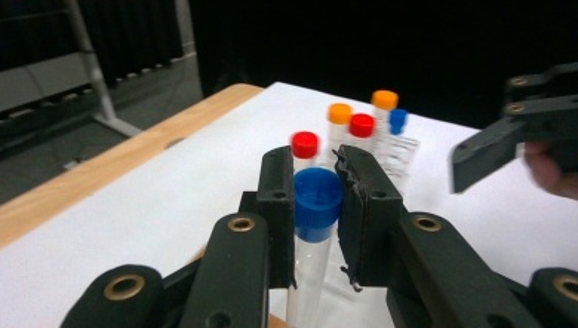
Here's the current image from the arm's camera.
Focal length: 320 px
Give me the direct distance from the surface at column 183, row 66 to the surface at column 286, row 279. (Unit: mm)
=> Approx. 2698mm
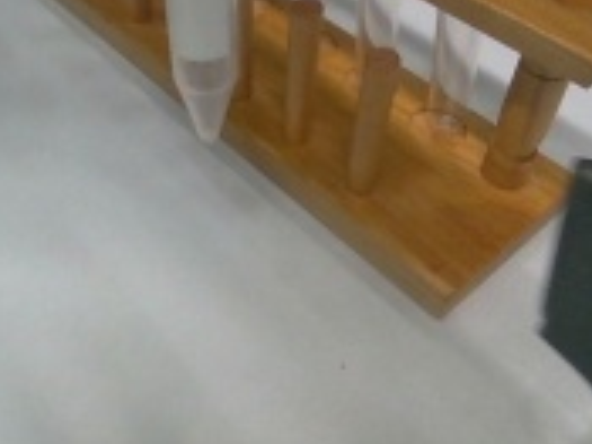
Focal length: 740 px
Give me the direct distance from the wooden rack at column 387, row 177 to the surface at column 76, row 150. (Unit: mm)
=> Approx. 115mm
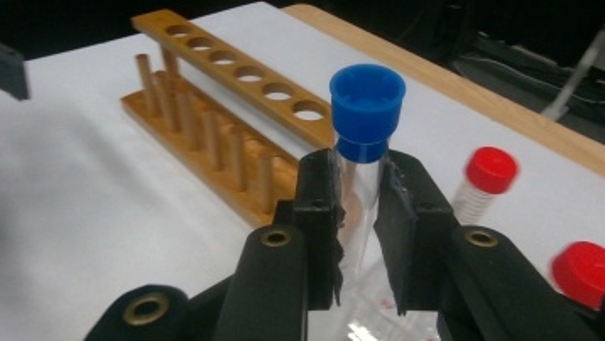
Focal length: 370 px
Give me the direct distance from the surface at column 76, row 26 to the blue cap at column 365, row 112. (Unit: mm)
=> Approx. 975mm
